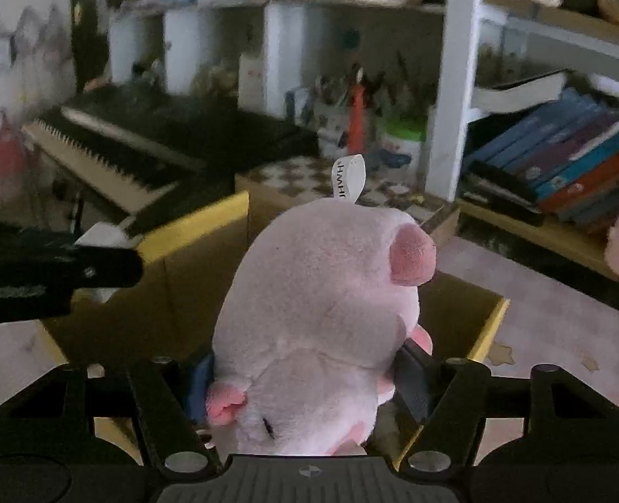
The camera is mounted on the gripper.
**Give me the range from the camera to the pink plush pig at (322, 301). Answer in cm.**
11 centimetres

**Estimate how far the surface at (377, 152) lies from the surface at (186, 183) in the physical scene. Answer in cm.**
32 centimetres

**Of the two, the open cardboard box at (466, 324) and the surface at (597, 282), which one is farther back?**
the surface at (597, 282)

